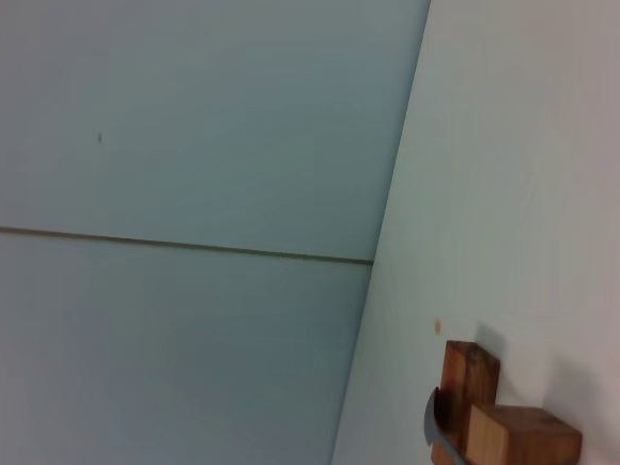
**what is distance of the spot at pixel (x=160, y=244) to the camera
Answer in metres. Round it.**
It's 0.43 metres away.

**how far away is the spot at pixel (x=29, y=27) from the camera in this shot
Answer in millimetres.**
That's 376 millimetres.

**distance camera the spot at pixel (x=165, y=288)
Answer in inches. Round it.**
That's 18 inches.

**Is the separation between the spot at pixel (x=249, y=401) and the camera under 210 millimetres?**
no

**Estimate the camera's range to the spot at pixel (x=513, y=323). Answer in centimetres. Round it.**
It's roughly 24 centimetres from the lens.

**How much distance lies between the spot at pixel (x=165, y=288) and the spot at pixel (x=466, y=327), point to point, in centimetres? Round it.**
24 centimetres

